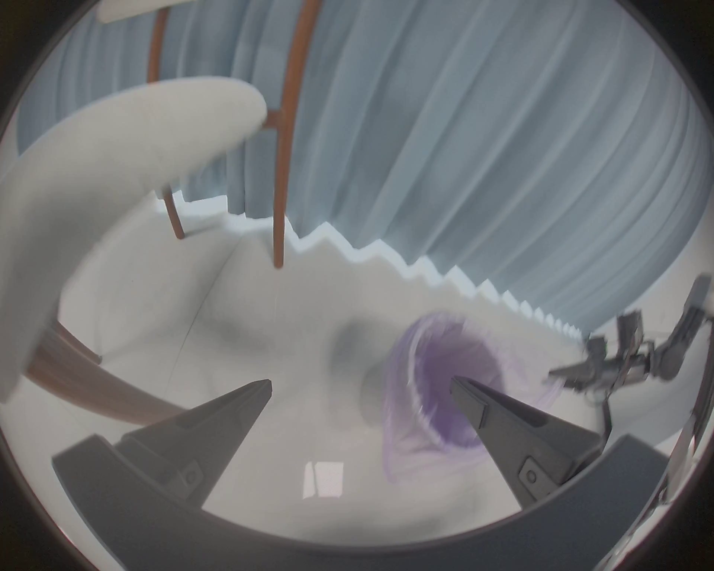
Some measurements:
Need the closer of pixel [327, 242] and pixel [313, 364] to the camera.

pixel [313, 364]

Report the depth value at pixel [363, 442]. Measure in inches.

14 inches

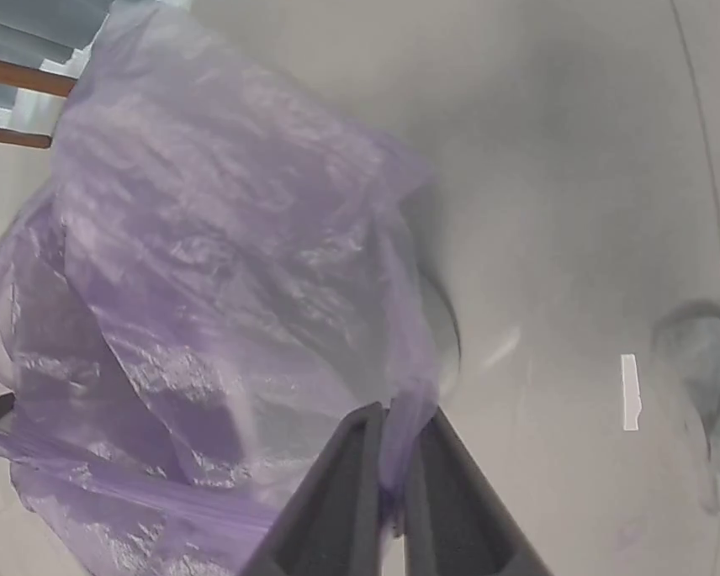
Need the closer of pixel [629, 39] and pixel [39, 136] to the camera.

pixel [629, 39]

Report the depth value at pixel [341, 28]. Measure in inches.

14 inches

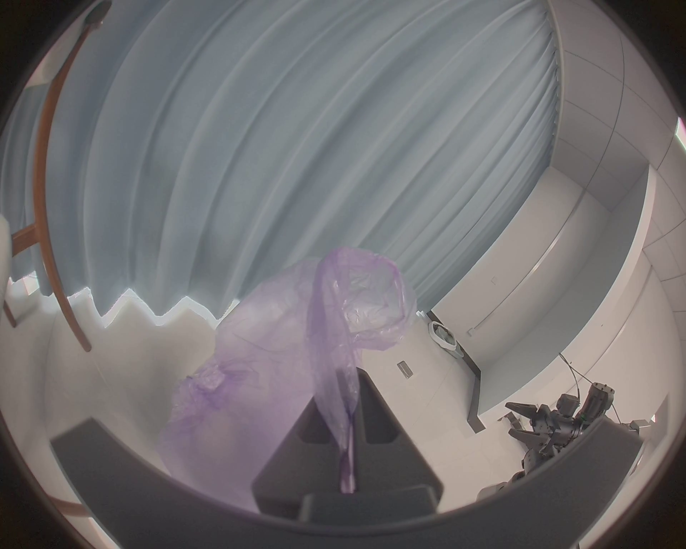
Need the closer of pixel [192, 366] and pixel [393, 163] to the camera.

pixel [192, 366]

Report the depth value at pixel [482, 313]. Measure in inches.

71 inches

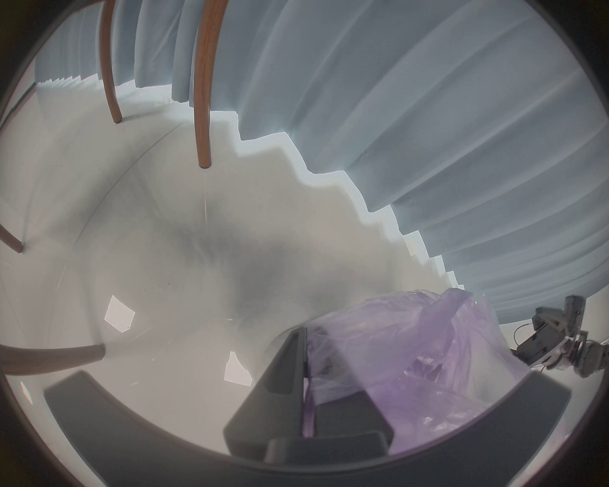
Need the closer of pixel [334, 99] and pixel [319, 143] to the camera.

pixel [334, 99]

Report the depth value at pixel [169, 140]. Measure in inches.

11 inches

